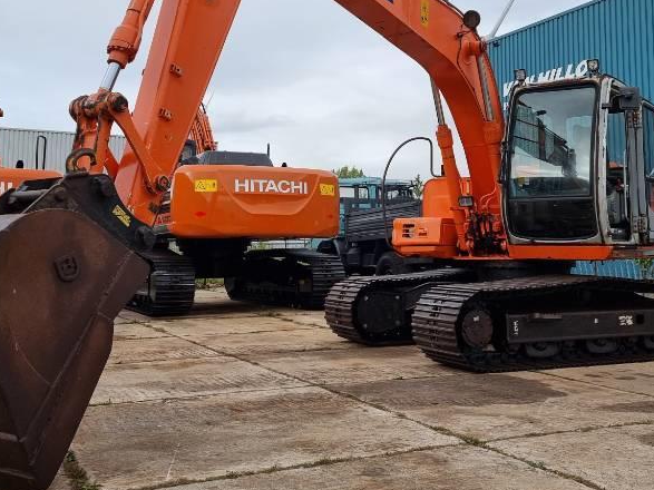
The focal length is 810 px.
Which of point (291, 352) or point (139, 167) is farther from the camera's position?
point (291, 352)

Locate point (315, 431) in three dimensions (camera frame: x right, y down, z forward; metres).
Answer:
(-0.06, 0.97, 4.36)

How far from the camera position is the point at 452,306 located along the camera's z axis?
632cm

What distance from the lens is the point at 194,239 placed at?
453 inches

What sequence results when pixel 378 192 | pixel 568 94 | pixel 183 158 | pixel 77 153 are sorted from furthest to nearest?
pixel 378 192 → pixel 183 158 → pixel 568 94 → pixel 77 153

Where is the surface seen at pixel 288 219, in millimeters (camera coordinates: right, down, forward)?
(-499, -327, 10380)

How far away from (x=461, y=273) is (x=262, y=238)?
3.77 m

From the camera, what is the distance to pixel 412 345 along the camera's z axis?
801cm

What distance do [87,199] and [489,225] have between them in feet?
16.2

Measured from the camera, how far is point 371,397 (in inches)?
208

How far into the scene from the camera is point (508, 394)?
542 centimetres

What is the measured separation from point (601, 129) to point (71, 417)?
199 inches

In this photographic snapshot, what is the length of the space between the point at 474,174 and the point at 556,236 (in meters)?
1.17

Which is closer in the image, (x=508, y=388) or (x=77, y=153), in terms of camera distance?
(x=77, y=153)

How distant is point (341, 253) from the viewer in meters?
16.5

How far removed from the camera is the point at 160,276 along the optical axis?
35.2 ft

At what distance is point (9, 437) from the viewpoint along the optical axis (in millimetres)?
2995

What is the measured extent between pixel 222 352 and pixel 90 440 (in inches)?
132

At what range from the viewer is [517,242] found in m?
7.23

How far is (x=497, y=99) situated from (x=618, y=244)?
1.81 m

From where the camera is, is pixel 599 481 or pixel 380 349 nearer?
pixel 599 481

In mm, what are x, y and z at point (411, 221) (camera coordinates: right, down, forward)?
(852, -246, 8161)

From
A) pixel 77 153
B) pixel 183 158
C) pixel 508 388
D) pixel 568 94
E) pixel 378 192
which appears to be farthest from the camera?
pixel 378 192
